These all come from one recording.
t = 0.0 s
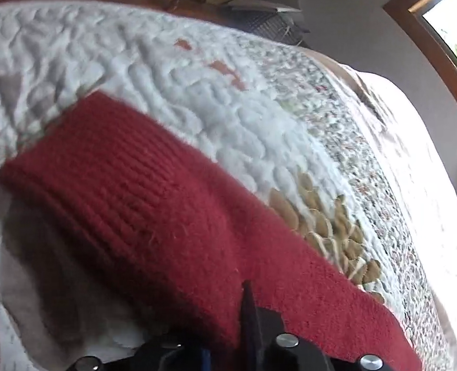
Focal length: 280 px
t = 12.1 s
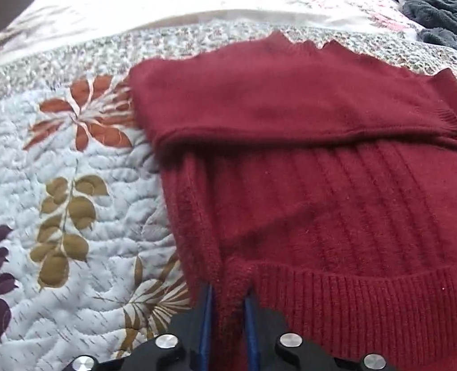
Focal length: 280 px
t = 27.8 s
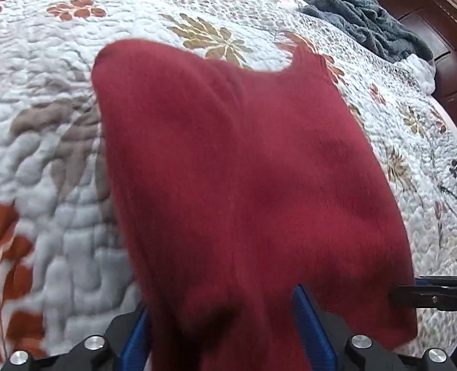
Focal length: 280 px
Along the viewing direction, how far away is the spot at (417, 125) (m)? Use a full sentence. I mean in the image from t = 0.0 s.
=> From where the picture was taken, the spot at (417, 125) is about 0.856 meters away.
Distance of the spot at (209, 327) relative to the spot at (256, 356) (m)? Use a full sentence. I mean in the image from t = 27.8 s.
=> From the spot at (256, 356) to the spot at (209, 327) it is 0.024 meters.
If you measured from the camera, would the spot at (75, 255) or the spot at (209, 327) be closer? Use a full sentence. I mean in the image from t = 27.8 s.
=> Between the spot at (209, 327) and the spot at (75, 255), the nearer to the camera turns out to be the spot at (209, 327).
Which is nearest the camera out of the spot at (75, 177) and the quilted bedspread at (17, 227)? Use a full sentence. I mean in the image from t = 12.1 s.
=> For the spot at (75, 177) versus the quilted bedspread at (17, 227), closer to the camera is the quilted bedspread at (17, 227).
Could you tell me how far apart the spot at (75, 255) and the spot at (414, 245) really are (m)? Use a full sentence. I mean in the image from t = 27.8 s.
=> The estimated distance from the spot at (414, 245) to the spot at (75, 255) is 0.413 meters.
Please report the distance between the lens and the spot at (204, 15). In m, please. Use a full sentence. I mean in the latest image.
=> The spot at (204, 15) appears at a camera distance of 0.390 meters.
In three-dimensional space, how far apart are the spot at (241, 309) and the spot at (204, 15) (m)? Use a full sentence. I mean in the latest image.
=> The spot at (241, 309) and the spot at (204, 15) sit about 0.445 meters from each other.
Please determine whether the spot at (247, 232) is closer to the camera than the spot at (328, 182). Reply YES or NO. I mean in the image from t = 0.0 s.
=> YES
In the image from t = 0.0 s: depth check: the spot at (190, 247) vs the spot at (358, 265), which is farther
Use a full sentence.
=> Looking at the spot at (190, 247) and the spot at (358, 265), the one further back is the spot at (358, 265).
